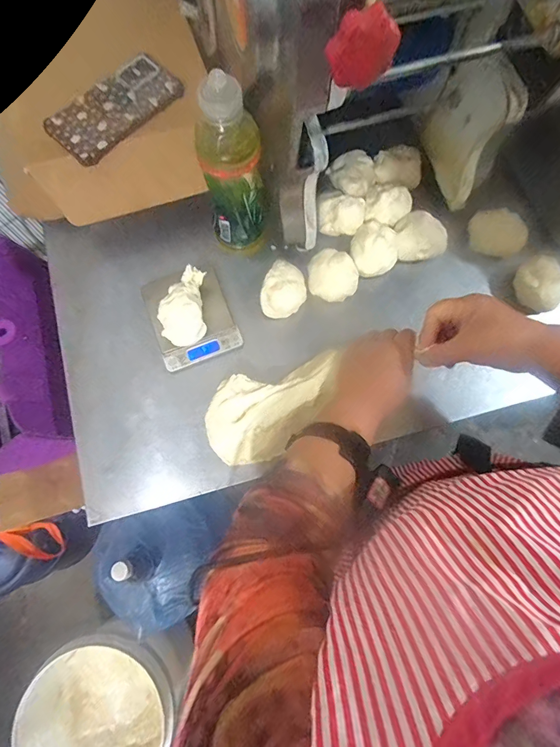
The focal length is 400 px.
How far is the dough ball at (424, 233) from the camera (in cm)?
54.2
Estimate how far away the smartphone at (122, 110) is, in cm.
49.4
